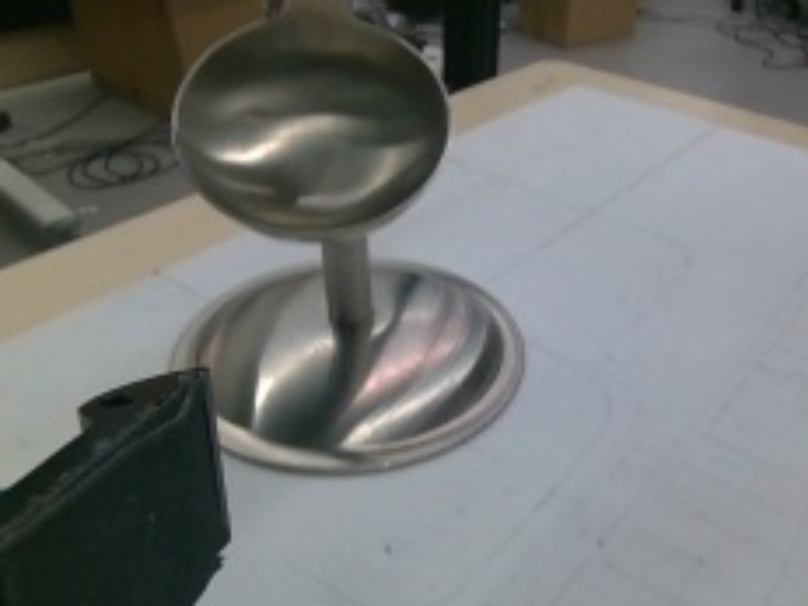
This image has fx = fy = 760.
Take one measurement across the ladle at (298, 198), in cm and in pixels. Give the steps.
Actual size ≈ 15.1 cm
Endpoints: (244, 25), (383, 466)
Size in pixels = √((383 − 244)² + (466 − 25)²) = 462 px
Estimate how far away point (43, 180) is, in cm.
175.7
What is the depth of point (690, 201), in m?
0.47
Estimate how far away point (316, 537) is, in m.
0.25
